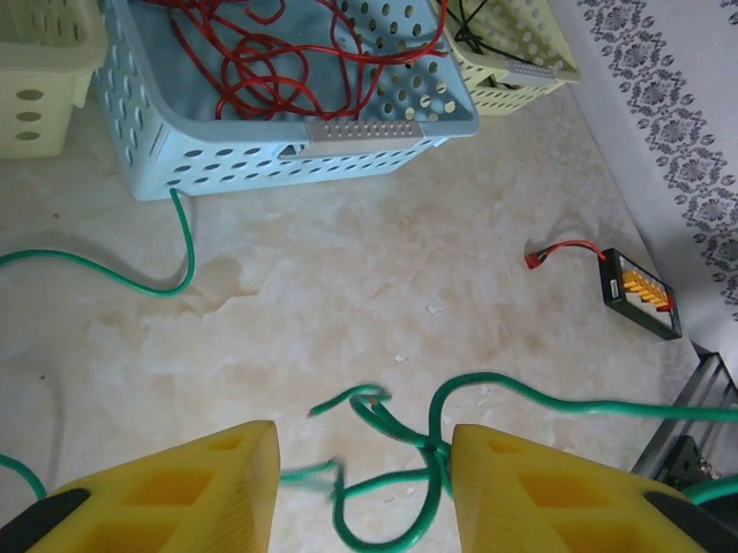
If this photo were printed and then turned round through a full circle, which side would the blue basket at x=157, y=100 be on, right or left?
left
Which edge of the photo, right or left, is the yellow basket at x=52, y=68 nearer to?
left
